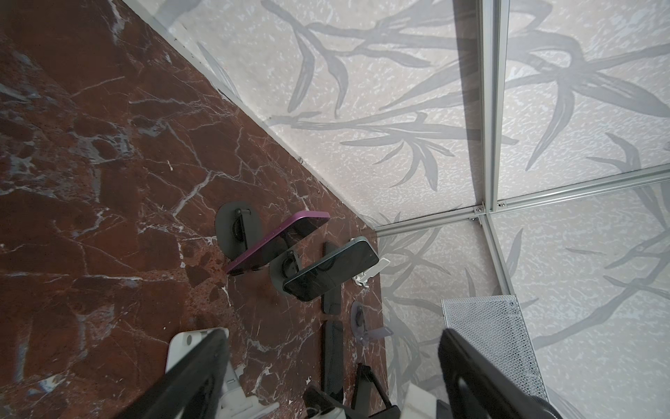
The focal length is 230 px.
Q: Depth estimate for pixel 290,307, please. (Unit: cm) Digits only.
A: 41.3
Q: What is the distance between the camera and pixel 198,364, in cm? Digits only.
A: 7.4
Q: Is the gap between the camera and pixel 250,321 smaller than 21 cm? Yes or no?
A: No.
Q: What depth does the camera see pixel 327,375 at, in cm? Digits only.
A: 44.9
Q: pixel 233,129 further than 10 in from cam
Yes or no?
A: Yes.
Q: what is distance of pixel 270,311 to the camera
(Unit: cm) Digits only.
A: 37.1
